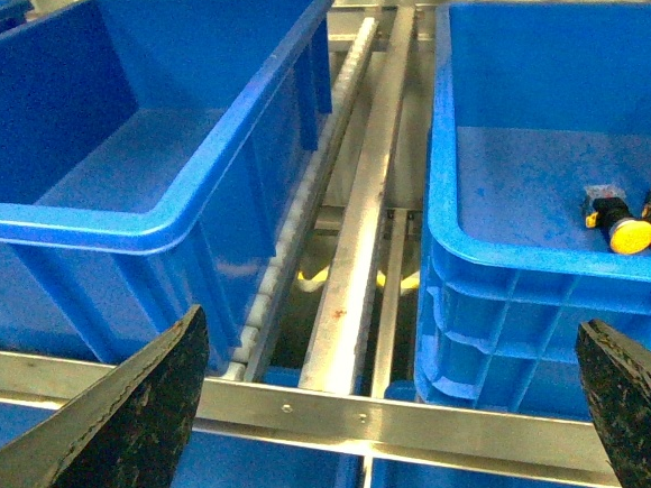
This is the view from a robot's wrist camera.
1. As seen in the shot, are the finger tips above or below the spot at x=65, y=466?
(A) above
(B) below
(A) above
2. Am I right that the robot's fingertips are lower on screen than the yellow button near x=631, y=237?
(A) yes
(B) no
(A) yes
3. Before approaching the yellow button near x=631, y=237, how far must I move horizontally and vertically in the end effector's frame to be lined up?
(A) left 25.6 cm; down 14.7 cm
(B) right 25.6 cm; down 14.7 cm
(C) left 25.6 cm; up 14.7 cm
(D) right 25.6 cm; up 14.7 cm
(B) right 25.6 cm; down 14.7 cm
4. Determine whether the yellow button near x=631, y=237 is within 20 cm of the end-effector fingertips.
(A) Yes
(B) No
(B) No
